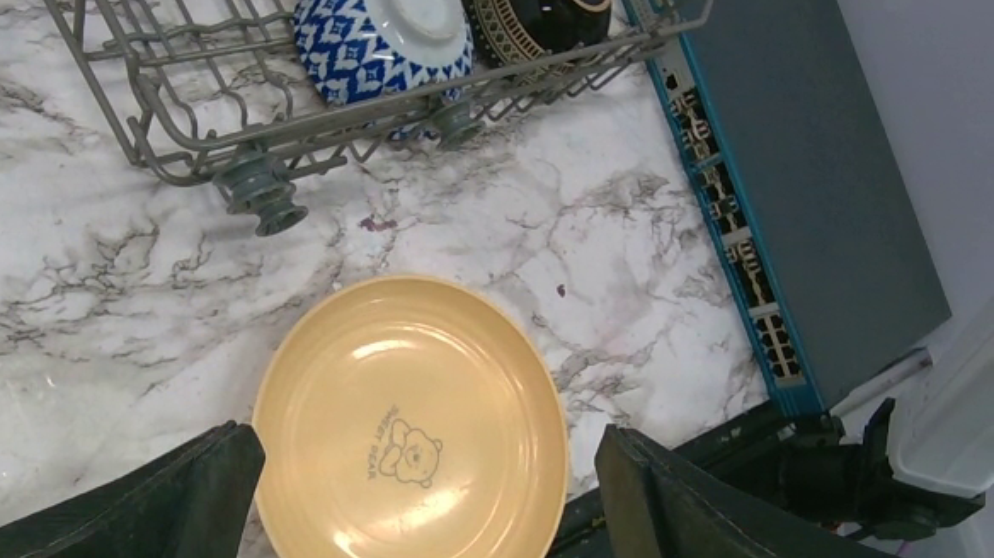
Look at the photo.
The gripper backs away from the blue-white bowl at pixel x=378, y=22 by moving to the right.
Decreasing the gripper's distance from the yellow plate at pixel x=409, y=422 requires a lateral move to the left.
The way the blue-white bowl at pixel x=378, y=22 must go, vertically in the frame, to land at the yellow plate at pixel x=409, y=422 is down.
